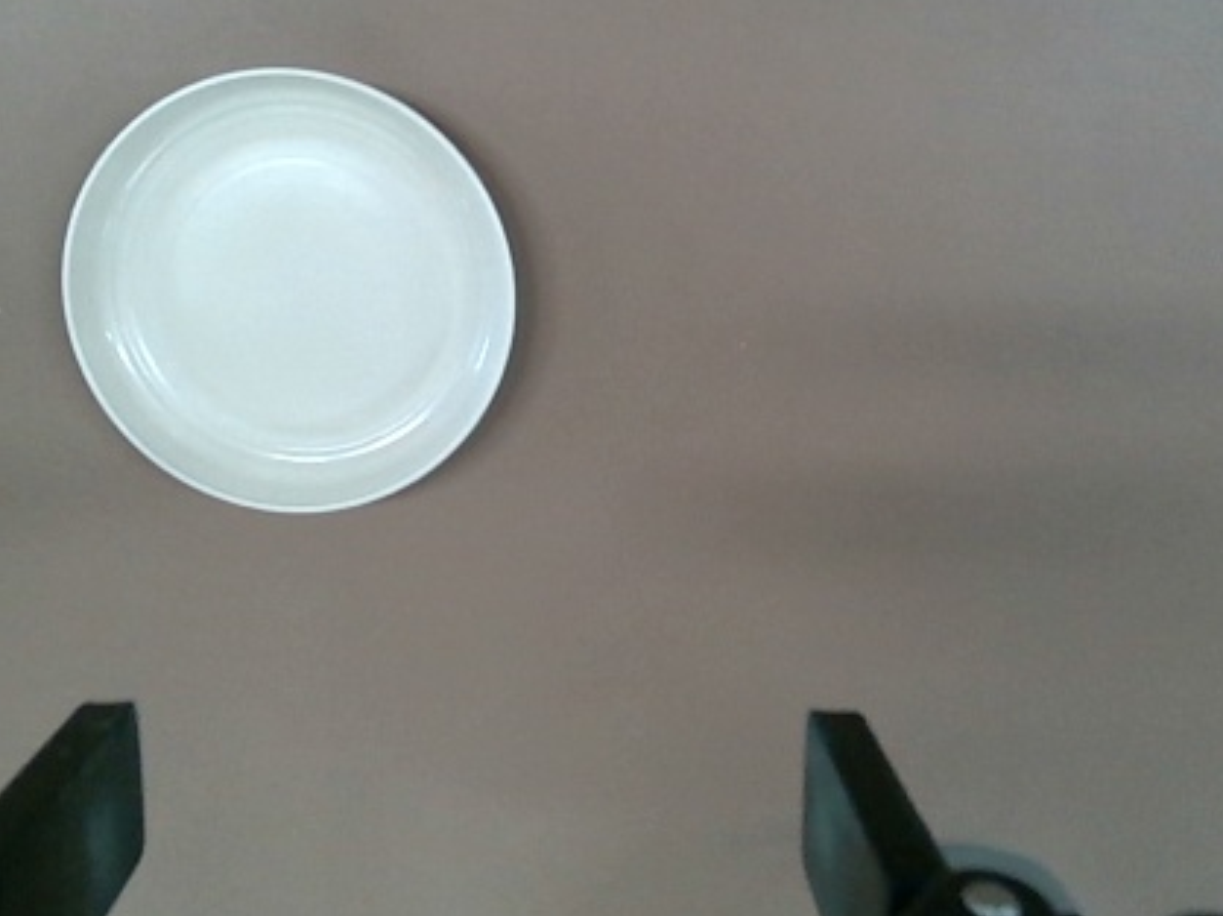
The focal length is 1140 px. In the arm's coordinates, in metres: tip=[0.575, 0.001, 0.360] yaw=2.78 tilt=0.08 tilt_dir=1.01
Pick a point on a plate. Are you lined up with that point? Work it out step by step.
Plate: at (288, 258)
Spot straight below the gripper: (537, 305)
Gap right in the picture: about -0.111 m
Gap up in the picture: about 0.023 m
Picture right, in the arm's axes = (cos(yaw), sin(yaw)) = (cos(2.78), sin(2.78)) = (-0.935, 0.354)
Picture up, in the arm's axes = (-sin(yaw), cos(yaw)) = (-0.354, -0.935)
Move = gap right * picture right + gap up * picture up = -0.111 * (-0.935, 0.354) + 0.023 * (-0.354, -0.935) = (0.096, -0.061) m
Target = tip + move = (0.575, 0.001) + (0.096, -0.061) = (0.671, -0.060) m
Length of the move = sqrt(0.096^2 + (-0.061)^2) = 0.114 m
Lined up (within 0.02 m)? 0.114 >= 0.02, so no
